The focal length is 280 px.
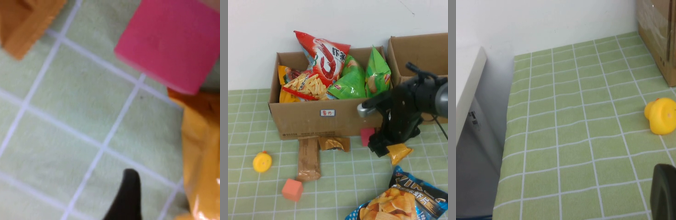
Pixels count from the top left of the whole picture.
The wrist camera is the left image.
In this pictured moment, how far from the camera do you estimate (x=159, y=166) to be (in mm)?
164

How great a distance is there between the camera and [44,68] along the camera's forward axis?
15.5 centimetres

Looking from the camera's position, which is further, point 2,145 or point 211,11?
point 2,145

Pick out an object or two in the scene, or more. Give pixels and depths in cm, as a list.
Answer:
- pink block (177, 41): 11.6 cm

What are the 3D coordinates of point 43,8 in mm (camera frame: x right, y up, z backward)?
(-34, 51, -143)

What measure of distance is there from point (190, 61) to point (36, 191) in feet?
0.367

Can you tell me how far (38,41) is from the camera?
6.04 inches

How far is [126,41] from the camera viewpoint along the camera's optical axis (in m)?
0.117

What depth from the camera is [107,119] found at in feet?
0.524

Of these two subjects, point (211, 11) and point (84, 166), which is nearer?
point (211, 11)

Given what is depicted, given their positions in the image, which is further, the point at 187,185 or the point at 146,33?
the point at 187,185

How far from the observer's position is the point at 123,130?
161 millimetres

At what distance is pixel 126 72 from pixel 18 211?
0.336 ft

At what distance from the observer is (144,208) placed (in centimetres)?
16.6

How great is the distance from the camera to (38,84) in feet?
0.511

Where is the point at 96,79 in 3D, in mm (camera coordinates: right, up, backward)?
(-8, 17, -157)

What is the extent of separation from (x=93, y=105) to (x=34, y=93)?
1.33 inches

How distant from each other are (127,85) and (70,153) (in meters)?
0.052
